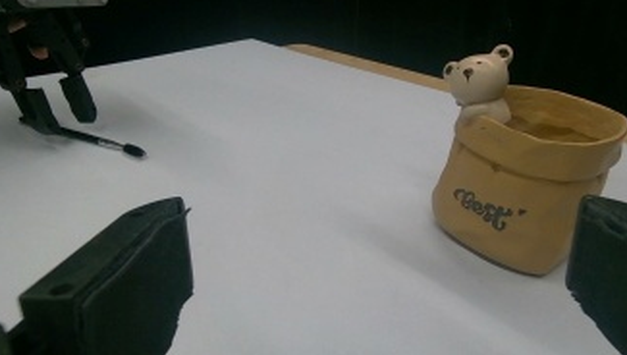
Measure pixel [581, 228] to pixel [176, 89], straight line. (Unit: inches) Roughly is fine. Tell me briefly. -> The vector from pixel [581, 228] to pixel [176, 89] has a length of 19 inches.
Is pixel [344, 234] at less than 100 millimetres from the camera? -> nope
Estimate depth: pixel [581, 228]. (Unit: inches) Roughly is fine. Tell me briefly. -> The z-distance from the camera to pixel [581, 228] is 3 inches.
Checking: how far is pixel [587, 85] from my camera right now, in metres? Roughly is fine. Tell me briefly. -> Pixel [587, 85] has a depth from the camera of 1.52 metres.
